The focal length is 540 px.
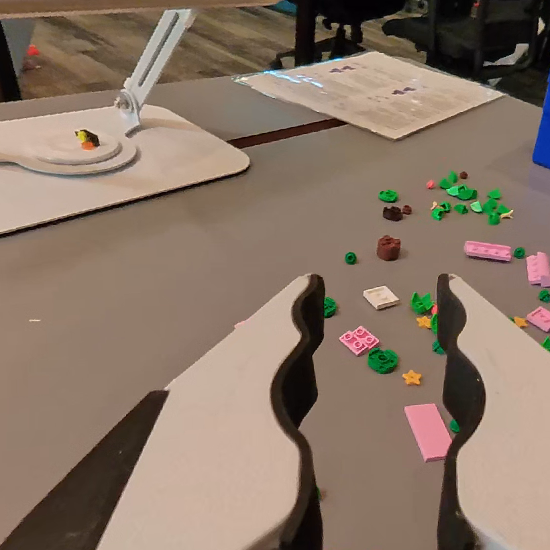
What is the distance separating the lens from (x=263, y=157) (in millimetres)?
502

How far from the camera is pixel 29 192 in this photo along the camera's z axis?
16.51 inches

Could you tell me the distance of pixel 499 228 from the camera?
0.411m

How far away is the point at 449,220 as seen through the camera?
418 mm

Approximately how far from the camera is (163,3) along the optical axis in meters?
0.371

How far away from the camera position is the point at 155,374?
0.907ft
